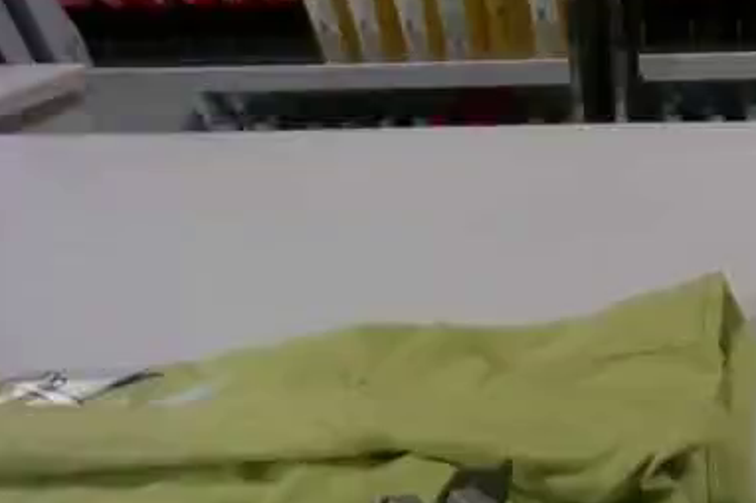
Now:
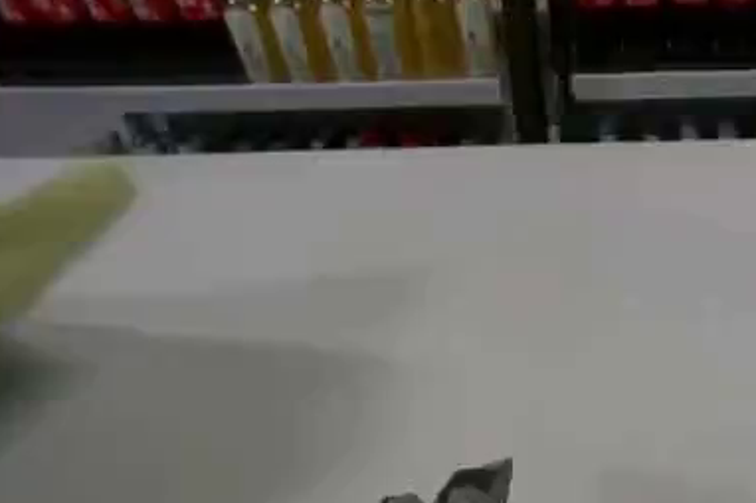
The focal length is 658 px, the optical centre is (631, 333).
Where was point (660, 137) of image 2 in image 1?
[726, 117]
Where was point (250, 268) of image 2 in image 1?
[341, 240]
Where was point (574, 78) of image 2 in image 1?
[642, 58]
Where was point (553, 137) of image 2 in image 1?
[620, 117]
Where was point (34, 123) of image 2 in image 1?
[128, 102]
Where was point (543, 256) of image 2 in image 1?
[627, 234]
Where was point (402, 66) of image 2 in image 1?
[472, 46]
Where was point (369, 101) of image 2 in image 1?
[438, 81]
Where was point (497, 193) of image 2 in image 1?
[577, 170]
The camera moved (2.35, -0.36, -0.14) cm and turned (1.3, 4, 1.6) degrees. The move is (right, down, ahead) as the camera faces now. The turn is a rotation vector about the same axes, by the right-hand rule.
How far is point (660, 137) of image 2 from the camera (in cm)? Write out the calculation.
Match in image 1: (726, 117)
Lens distortion: small
With the camera's turn undone = (726, 117) rotated by (-1.3, -4, -1.6) degrees = (673, 133)
Disparity in x = 673 - 660 = 13 px
Pixels from centre = 673 - 631 = 42 px
Depth = (focal length * move right - pixels from centre * move ahead) / disparity = (658 * 2.35 - 42 * (-0.14)) / 13 = (1546.3 - (-5.88)) / 13 = 1552.18 / 13 = 119.4 cm
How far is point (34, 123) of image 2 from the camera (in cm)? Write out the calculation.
Match in image 1: (128, 102)
Lens distortion: too large to triangulate
Depth ≈ 105.8 cm
